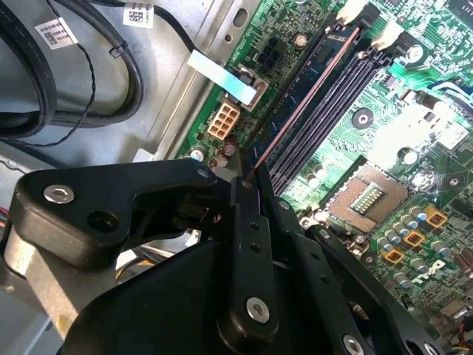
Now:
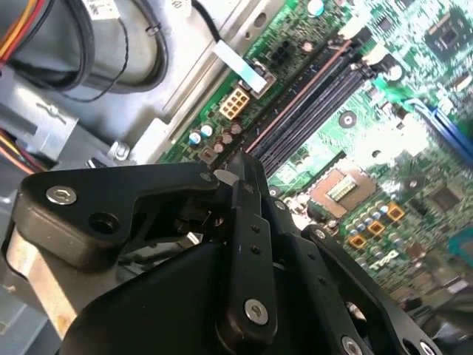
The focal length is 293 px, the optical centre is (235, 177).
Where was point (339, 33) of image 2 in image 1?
[338, 17]
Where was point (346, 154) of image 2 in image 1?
[366, 158]
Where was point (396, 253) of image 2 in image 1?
[442, 263]
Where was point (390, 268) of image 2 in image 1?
[437, 280]
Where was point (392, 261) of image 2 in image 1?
[439, 272]
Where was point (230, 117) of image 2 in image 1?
[222, 137]
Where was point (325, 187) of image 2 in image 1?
[346, 200]
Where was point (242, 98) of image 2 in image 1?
[232, 113]
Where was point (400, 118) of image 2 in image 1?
[429, 107]
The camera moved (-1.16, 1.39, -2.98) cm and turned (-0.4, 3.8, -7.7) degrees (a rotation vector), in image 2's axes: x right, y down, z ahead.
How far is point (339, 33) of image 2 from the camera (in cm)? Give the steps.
In image 1: (338, 17)
Lens distortion: small
With the camera's turn undone = (338, 17) rotated by (0.4, -3.8, 7.7) degrees = (337, 32)
Disparity in x = 337 - 339 = -2 px, too small to triangulate
Depth by eye ≈ 16.2 cm
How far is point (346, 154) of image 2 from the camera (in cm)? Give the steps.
In image 1: (366, 158)
Lens distortion: small
With the camera's turn undone = (366, 158) rotated by (0.4, -3.8, 7.7) degrees = (345, 172)
Disparity in y = 172 - 154 = 18 px
Pixels from centre = 172 - 177 = -5 px
Depth = (focal length × move down - pixels from centre × move ahead) / disparity = (293 × 1.39 - (-5) × (-2.98)) / 18 = (407.27 - 14.9) / 18 = 392.37 / 18 = 21.8 cm
